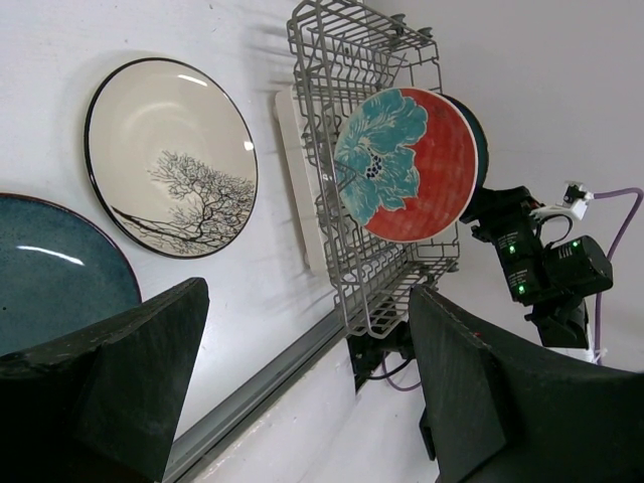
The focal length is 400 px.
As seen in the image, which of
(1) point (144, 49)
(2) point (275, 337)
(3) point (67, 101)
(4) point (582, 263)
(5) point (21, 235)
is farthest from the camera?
(2) point (275, 337)

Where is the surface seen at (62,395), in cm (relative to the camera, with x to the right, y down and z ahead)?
(-4.5, 2.6, 6.7)

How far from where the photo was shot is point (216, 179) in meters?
0.483

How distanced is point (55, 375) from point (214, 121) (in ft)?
1.479

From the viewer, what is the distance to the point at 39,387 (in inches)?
2.43

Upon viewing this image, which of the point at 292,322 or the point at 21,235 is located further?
the point at 292,322

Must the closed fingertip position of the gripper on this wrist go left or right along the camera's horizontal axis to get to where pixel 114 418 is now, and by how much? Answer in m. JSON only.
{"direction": "left", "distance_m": 0.039}

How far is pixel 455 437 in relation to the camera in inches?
3.78

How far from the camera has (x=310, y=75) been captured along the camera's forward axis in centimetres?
56.4

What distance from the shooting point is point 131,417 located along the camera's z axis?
0.092 metres

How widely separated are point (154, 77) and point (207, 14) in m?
0.136

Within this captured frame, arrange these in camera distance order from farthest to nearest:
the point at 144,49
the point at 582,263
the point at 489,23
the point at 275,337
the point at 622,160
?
the point at 489,23, the point at 622,160, the point at 275,337, the point at 582,263, the point at 144,49

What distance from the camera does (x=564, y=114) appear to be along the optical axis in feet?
2.508

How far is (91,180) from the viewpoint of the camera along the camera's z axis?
348mm

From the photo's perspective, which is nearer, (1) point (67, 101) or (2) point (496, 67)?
(1) point (67, 101)

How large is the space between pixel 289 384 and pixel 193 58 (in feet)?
1.508

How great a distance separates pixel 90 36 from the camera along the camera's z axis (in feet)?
1.211

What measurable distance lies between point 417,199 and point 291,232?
0.635 ft

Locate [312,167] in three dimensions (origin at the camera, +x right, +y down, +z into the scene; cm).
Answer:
(-1.4, -11.2, 57.3)

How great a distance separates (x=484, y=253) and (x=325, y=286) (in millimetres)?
457

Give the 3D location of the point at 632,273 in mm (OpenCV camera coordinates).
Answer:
(614, 55, 773)

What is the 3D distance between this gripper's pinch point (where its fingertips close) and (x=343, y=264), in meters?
0.486

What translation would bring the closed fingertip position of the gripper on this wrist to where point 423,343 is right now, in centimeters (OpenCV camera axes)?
(3.8, 1.5, -2.4)

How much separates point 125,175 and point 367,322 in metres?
0.405

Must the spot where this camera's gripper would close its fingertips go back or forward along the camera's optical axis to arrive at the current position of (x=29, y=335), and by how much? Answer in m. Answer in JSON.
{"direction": "forward", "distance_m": 0.166}

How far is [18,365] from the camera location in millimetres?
66
